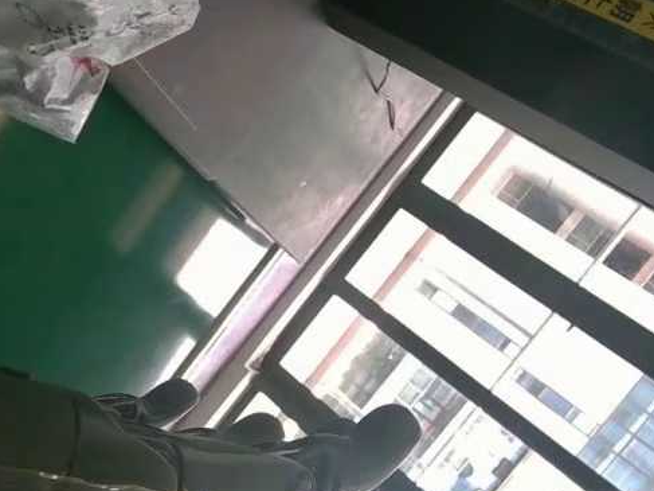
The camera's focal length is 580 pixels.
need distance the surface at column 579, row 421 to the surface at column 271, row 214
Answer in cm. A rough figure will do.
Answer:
approximately 181 centimetres
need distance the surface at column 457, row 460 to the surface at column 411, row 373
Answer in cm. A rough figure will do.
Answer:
approximately 34 centimetres
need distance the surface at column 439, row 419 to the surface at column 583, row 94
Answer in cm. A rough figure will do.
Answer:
approximately 190 centimetres
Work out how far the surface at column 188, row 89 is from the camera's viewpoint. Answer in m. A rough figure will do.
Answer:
approximately 0.33 metres
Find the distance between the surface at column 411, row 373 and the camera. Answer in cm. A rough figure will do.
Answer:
approximately 210 centimetres
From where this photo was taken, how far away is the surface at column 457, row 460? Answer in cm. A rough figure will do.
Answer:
approximately 204 centimetres
